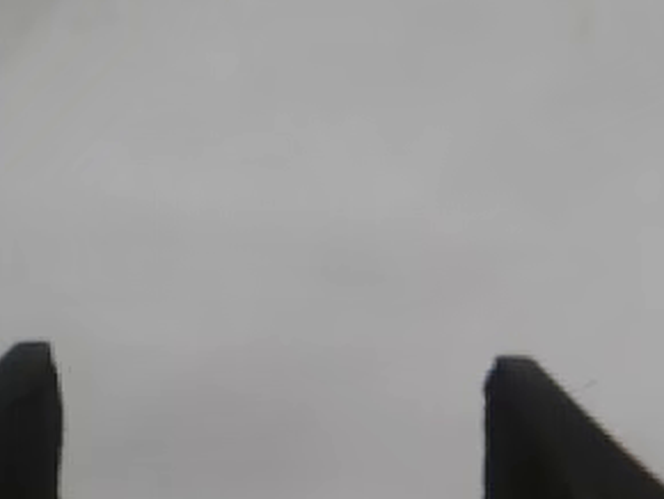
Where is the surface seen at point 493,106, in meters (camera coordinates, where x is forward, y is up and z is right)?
(0.432, 0.053, 0.059)

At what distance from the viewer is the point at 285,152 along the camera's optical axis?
1.370 ft

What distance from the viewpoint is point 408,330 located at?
0.378m

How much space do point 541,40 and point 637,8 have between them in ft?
0.142

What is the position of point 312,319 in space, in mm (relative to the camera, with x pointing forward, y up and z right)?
(380, -22, -6)

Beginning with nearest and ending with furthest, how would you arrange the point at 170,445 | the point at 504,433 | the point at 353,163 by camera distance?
the point at 504,433, the point at 170,445, the point at 353,163

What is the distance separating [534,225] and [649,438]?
8.0 centimetres

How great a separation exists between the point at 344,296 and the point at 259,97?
9.1cm

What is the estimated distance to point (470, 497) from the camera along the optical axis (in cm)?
34.8

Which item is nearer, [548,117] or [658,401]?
[658,401]

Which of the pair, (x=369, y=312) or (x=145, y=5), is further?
(x=145, y=5)

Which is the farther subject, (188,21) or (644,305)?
(188,21)

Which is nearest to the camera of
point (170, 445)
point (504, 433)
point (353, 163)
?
point (504, 433)

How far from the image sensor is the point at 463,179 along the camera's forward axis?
0.413 meters

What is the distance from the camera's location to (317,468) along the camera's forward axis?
35.2 cm

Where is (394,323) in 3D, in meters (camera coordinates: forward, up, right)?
(0.379, -0.023, 0.020)

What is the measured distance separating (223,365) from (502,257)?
10.0 cm

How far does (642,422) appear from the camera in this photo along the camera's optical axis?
36.3cm

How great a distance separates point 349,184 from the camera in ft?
1.347

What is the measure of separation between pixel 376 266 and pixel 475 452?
69mm

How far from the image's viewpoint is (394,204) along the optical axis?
1.331 ft

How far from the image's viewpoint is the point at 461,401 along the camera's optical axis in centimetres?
36.5

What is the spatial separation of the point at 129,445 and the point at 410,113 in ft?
0.520
